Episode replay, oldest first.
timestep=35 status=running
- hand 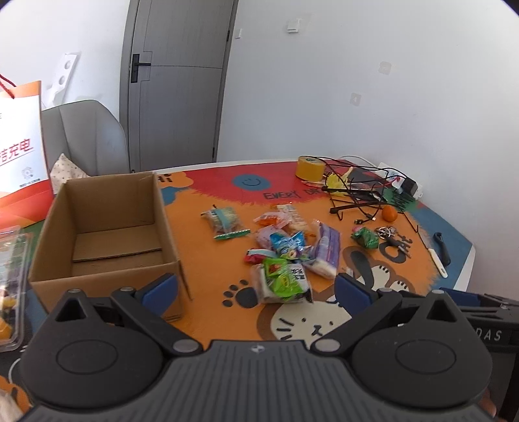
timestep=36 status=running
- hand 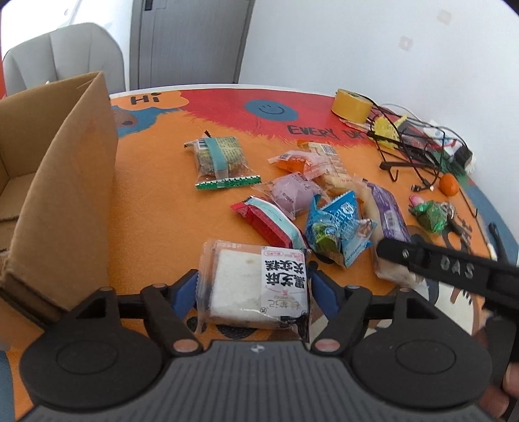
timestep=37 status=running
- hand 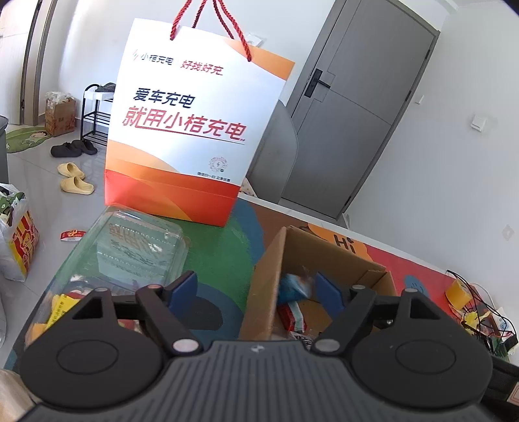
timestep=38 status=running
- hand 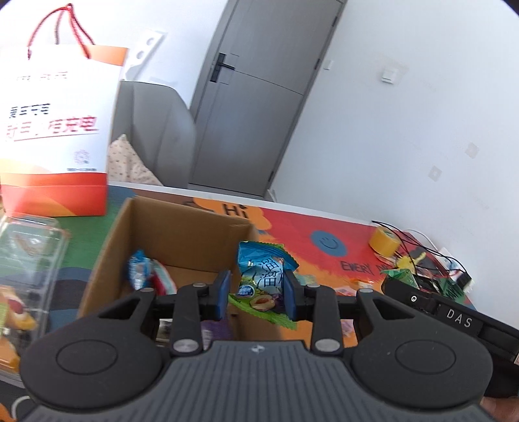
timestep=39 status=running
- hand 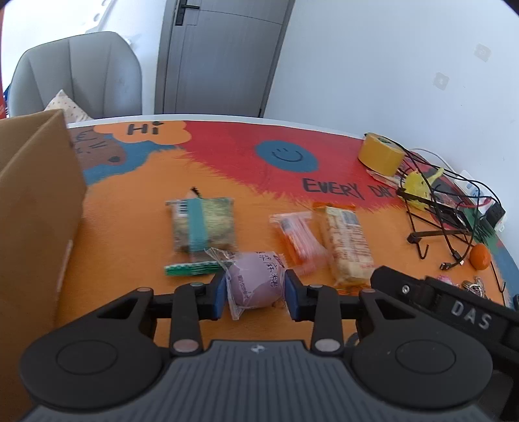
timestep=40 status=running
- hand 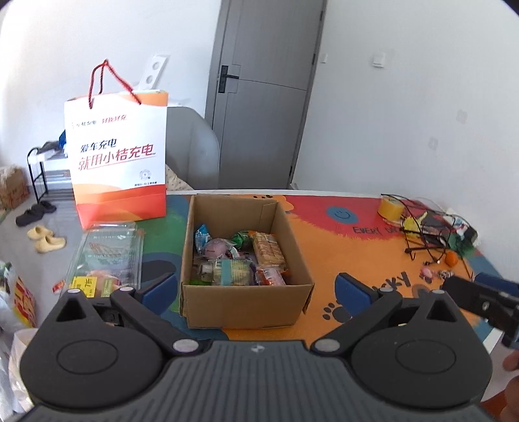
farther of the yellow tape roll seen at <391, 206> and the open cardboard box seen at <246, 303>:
the yellow tape roll
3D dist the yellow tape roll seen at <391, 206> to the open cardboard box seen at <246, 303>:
0.584 m
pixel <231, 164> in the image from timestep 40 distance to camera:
2.124 m
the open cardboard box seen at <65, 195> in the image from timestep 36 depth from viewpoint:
0.084 m
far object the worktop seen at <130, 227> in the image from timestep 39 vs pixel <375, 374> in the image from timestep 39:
the worktop seen at <130, 227> in the image from timestep 39
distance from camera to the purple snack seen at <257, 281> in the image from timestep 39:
0.135 m
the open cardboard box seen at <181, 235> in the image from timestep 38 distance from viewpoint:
0.289 m
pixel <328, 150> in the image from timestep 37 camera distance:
1.842 m
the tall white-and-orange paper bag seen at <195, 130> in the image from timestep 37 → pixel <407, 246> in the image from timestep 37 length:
1.374 m
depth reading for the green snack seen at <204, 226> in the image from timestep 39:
0.181 m
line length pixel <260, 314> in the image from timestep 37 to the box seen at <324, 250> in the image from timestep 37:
0.118 m
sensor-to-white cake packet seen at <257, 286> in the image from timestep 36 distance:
0.129 m
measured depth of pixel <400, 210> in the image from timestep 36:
0.275 m
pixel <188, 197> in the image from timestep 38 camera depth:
0.488 m
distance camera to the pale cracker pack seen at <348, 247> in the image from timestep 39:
0.195 m
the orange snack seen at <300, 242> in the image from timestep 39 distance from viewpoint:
0.192 m
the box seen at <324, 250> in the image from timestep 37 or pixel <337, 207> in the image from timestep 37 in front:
the box seen at <324, 250> in the image from timestep 37
